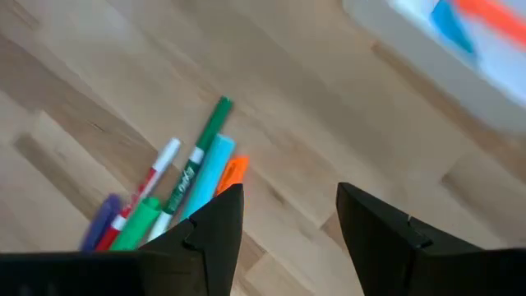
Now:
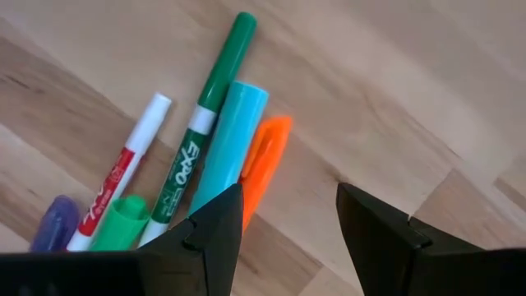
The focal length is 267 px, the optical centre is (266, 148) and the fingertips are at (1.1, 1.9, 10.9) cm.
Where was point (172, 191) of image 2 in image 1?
[176, 195]
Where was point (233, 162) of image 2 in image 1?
[211, 181]
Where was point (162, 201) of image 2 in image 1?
[170, 201]
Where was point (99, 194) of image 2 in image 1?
[134, 194]
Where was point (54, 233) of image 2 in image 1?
[106, 215]
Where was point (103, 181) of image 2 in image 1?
[136, 186]
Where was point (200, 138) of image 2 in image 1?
[194, 165]
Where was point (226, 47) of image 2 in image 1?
[213, 115]
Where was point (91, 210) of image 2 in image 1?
[128, 203]
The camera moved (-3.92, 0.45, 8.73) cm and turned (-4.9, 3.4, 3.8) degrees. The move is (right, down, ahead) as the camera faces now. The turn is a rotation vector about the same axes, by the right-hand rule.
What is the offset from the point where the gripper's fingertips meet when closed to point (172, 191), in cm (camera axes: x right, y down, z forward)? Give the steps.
Same point in image 1: (176, 195)
Lens distortion: small
With the camera's turn undone = (176, 195) rotated by (4.9, -3.4, -3.8) degrees = (162, 179)
Disparity in y = 179 − 191 = -12 px
Pixels from centre = 179 − 148 = 31 px
Depth = (focal length × move down − pixels from centre × move ahead) ÷ disparity = (267 × 0.45 − 31 × 8.73) ÷ (-12) = (120.15 − 270.63) ÷ (-12) = -150.48 ÷ (-12) = 12.5 cm
Right of the camera = (x − centre x) × depth ÷ focal length = (172 − 266) × 12.5 ÷ 267 = -4.4 cm
Down from the camera = (y − centre y) × depth ÷ focal length = (191 − 148) × 12.5 ÷ 267 = 2.0 cm
Offset = (right, down, depth) − fingertips = (-4.4, 2.0, 12.5) − (1.1, 1.9, 10.9) = (-5.5, 0.1, 1.6) cm
Between the fingers? no
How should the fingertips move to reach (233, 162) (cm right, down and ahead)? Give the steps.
Same point in image 1: (211, 181)
Lens distortion: small
With the camera's turn undone = (211, 181) rotated by (4.9, -3.4, -3.8) degrees = (196, 162)
Disparity in x = 196 − 233 = -37 px
Pixels from centre = 196 − 266 = -70 px
Depth = (focal length × move right − pixels from centre × move ahead) ÷ disparity = (267 × (-3.92) − (-70) × 8.73) ÷ (-37) = (-1046.64 − (-611.1)) ÷ (-37) = -435.54 ÷ (-37) = 11.8 cm
Right of the camera = (x − centre x) × depth ÷ focal length = (233 − 266) × 11.8 ÷ 267 = -1.5 cm
Down from the camera = (y − centre y) × depth ÷ focal length = (162 − 148) × 11.8 ÷ 267 = 0.6 cm
Offset = (right, down, depth) − fingertips = (-1.5, 0.6, 11.8) − (1.1, 1.9, 10.9) = (-2.6, -1.3, 0.9) cm
Between the fingers? maybe
